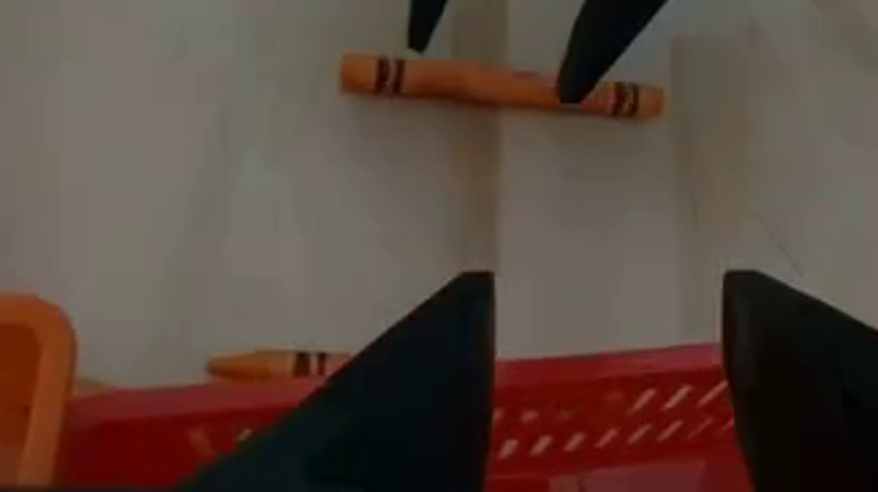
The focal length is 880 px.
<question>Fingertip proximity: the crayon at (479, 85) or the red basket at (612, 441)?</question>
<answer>the red basket</answer>
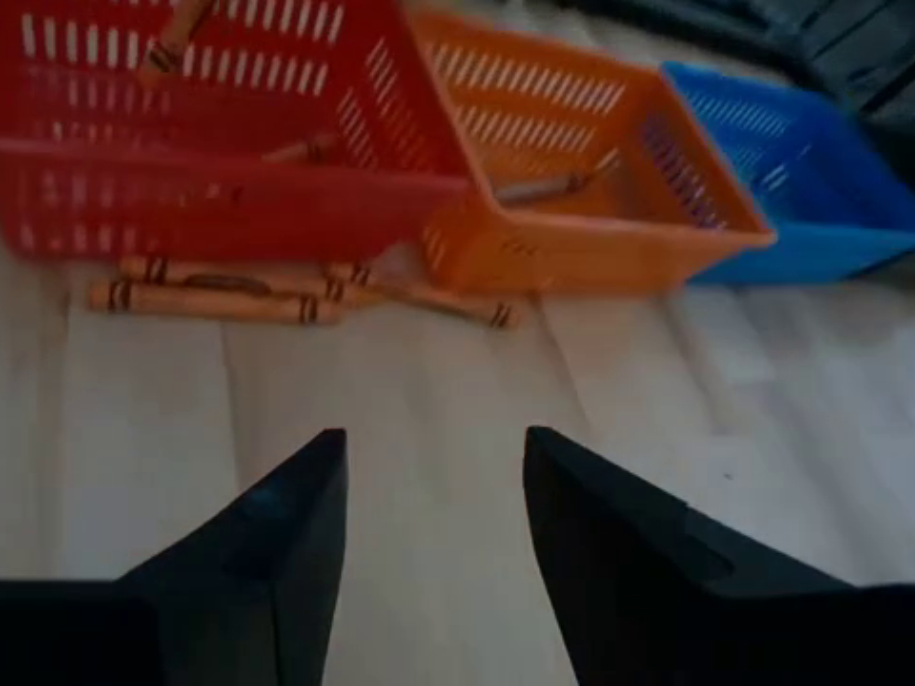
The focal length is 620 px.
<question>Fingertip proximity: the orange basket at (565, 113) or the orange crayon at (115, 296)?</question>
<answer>the orange crayon</answer>
